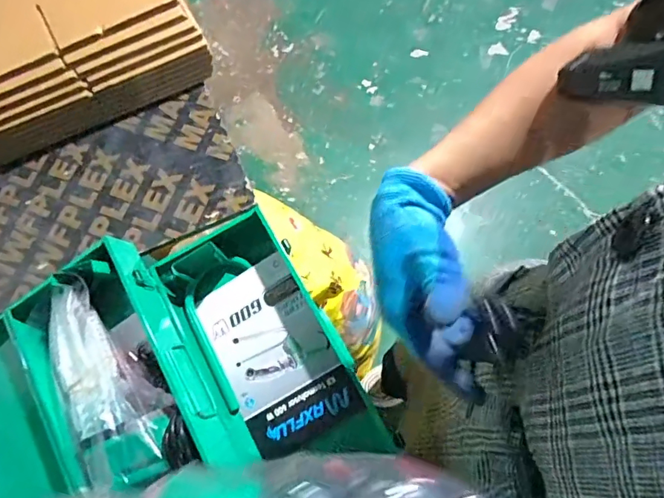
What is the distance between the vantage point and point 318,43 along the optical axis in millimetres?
1570

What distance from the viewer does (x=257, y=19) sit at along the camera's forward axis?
1.565 metres

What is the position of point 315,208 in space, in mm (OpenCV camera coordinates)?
(-52, -123, 1419)

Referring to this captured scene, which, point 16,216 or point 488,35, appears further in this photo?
point 488,35

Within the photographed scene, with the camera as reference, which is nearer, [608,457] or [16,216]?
[608,457]

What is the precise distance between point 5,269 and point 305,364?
384 mm

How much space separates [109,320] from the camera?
0.523m

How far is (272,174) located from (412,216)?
3.820 feet

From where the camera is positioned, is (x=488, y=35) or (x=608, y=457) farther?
(x=488, y=35)

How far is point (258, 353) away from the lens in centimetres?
55.3

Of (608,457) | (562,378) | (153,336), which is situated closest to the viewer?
(608,457)

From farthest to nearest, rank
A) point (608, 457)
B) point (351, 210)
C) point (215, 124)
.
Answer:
point (351, 210)
point (215, 124)
point (608, 457)

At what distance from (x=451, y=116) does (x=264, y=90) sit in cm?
61.3

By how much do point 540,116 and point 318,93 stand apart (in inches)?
49.43

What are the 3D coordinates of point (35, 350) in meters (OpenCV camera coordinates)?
(-0.344, 0.118, 0.519)

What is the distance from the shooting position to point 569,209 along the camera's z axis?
132.3 cm

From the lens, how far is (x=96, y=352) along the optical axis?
1.584 ft

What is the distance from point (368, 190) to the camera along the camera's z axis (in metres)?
1.402

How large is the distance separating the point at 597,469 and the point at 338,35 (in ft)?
5.127

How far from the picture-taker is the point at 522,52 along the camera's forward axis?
1.532 meters

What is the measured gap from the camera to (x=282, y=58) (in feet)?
5.108

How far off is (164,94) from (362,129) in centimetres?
96.7

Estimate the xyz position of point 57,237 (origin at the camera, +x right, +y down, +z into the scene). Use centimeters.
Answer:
(-34.2, -1.4, 55.9)
